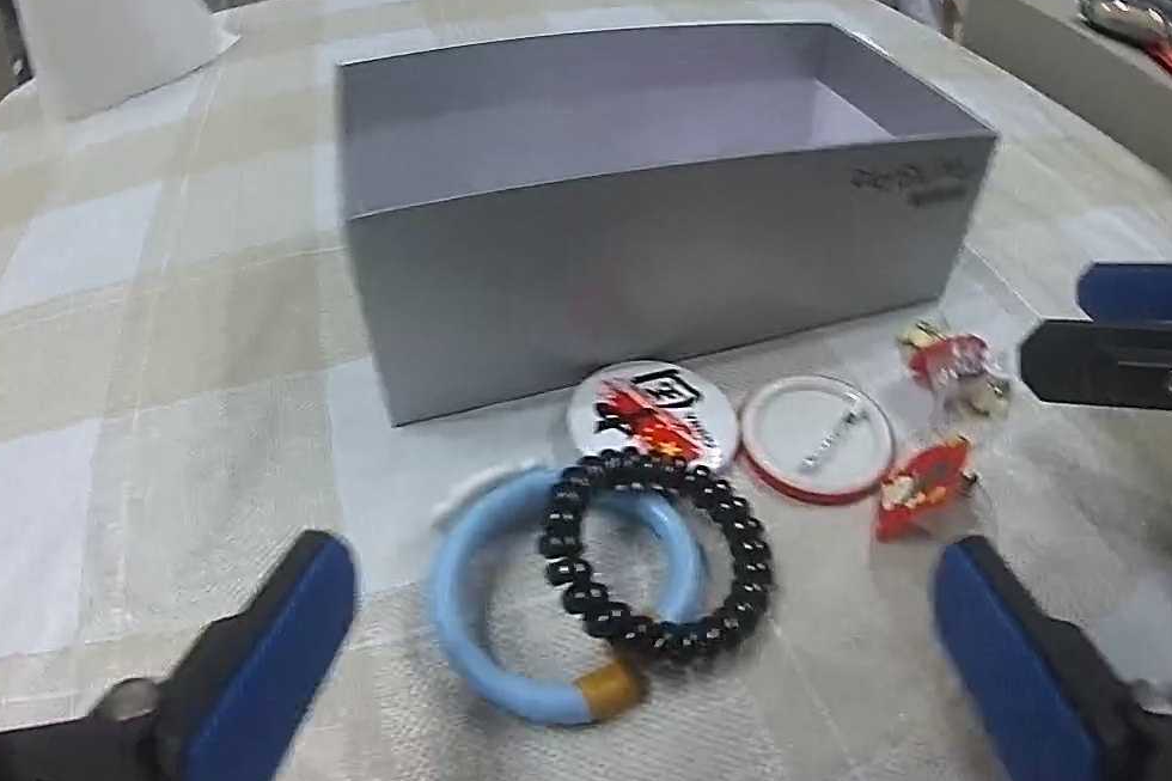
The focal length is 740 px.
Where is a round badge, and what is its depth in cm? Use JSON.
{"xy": [655, 407], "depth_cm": 18.5}
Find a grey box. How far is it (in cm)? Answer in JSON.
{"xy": [563, 207], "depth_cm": 15.9}
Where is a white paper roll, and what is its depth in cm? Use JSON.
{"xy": [111, 18], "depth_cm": 31.1}
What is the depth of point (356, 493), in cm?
16.7
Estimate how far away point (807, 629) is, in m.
0.148
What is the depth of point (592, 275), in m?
0.175
